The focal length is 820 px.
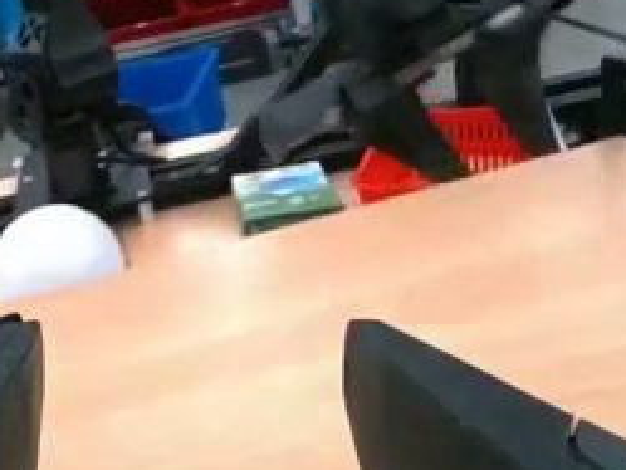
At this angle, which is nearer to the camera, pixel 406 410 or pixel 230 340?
pixel 406 410

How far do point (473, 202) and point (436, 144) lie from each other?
128 mm

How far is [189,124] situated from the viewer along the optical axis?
6.528 feet

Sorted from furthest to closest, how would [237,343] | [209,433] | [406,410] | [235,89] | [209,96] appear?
1. [235,89]
2. [209,96]
3. [237,343]
4. [209,433]
5. [406,410]

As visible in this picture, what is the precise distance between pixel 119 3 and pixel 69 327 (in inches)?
140.98

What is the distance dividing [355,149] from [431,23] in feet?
1.04

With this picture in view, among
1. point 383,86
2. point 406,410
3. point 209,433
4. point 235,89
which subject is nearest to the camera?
point 406,410

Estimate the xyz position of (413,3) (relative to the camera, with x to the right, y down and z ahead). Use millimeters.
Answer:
(45, -108, 399)

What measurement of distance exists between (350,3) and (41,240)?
192mm

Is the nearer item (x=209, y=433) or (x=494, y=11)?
(x=209, y=433)

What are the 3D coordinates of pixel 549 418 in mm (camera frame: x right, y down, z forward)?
(21, 17, 82)

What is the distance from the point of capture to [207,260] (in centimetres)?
28.3

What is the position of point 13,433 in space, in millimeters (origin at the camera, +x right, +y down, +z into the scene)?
(-32, 22, 83)

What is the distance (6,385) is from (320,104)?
0.34m

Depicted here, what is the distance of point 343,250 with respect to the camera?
27.8cm

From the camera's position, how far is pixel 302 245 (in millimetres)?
286

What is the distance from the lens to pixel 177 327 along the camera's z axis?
9.55 inches

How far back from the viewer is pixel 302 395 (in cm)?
20.4

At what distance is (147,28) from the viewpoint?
3.64m

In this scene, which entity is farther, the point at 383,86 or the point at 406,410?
the point at 383,86

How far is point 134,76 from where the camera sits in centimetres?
215.8

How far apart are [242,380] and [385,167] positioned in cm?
41.5

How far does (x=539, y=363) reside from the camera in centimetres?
20.8
